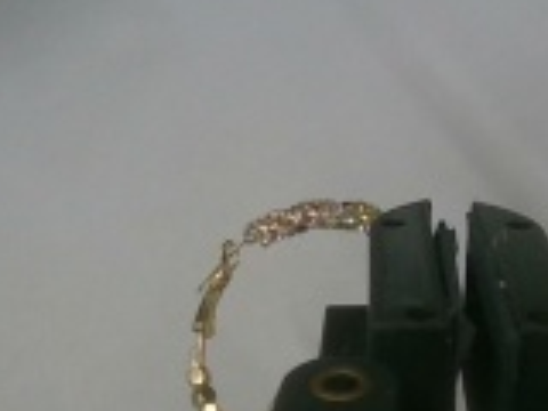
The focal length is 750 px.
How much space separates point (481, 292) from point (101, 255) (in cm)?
14.7

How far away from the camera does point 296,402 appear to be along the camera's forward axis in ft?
0.22

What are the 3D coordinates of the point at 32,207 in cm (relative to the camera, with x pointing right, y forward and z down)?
(-6.9, 22.9, 0.1)

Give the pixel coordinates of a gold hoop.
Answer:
(241, 309)

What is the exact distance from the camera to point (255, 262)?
204mm

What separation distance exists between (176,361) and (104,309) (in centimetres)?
2.6

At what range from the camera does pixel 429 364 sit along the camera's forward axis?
0.244 ft

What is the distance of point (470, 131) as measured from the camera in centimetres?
21.7

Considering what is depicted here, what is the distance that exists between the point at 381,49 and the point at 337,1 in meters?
0.03

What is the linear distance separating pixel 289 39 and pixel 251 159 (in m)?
0.05

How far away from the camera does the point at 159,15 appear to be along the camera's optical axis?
0.27 m

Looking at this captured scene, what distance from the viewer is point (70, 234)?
8.69 inches

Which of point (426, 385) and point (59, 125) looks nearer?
point (426, 385)

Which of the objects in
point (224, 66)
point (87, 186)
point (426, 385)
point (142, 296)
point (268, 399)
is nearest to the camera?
point (426, 385)

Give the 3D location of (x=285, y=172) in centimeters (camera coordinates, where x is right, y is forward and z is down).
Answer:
(0.4, 22.0, -0.9)

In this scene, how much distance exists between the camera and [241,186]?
22.0 centimetres

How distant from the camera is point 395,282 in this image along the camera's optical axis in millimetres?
83
